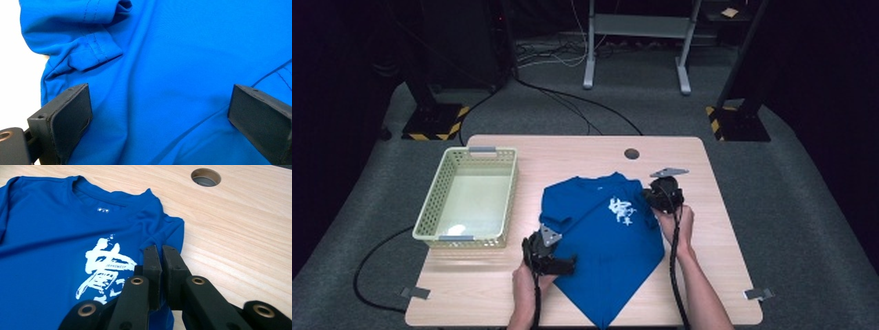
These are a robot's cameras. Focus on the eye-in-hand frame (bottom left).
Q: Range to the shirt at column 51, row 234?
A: 197 millimeters
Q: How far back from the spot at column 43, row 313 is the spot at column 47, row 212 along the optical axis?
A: 68 millimeters
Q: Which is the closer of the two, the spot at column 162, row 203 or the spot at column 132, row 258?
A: the spot at column 132, row 258
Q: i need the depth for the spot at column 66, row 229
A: 200 millimeters
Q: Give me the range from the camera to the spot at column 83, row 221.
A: 207 millimeters
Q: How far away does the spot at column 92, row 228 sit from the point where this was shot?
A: 198 millimeters
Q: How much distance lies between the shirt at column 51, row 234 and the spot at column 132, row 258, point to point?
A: 115 millimeters
